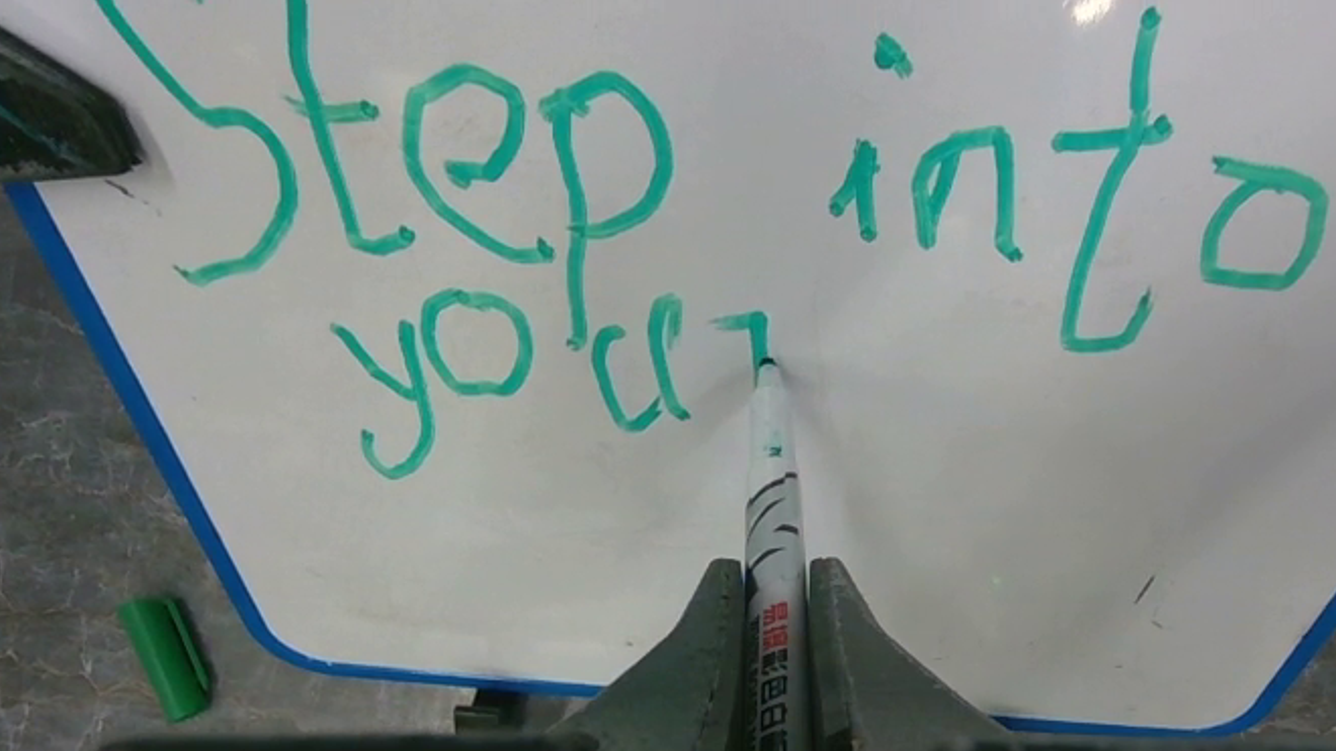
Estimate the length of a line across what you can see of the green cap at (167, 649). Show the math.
Real size ≈ 4.0 cm
Endpoints: (144, 599), (196, 713)
Apparent size = √((196 − 144)² + (713 − 599)²) = 125 px
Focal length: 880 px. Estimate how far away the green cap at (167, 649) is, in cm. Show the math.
Distance from the camera = focal length × real size / apparent size = 880 × 4.0 / 125 = 28.2 cm
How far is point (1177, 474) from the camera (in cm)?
19.1
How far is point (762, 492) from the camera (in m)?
0.151
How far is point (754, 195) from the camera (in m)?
0.153
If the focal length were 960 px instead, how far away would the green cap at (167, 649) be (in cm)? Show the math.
Distance from the camera = focal length × real size / apparent size = 960 × 4.0 / 125 = 30.7 cm
